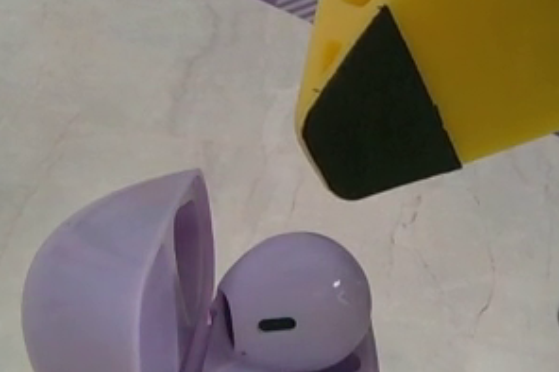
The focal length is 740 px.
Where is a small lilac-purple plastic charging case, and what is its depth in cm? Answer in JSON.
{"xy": [127, 335], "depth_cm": 6.7}
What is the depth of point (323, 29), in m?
0.114
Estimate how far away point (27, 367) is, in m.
0.325
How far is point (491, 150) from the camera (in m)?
0.118
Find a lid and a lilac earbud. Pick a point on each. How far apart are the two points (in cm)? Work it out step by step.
Lid: at (118, 287), depth ≈ 6.9 cm
Lilac earbud: at (299, 301), depth ≈ 8.5 cm
Gap in the image plane ≈ 1.8 cm
Depth gap = 8.5 - 6.9 = 1.6 cm
Distance = sqrt(gap in the image plane^2 + depth gap^2) = sqrt(1.8^2 + 1.6^2) = 2.4 cm
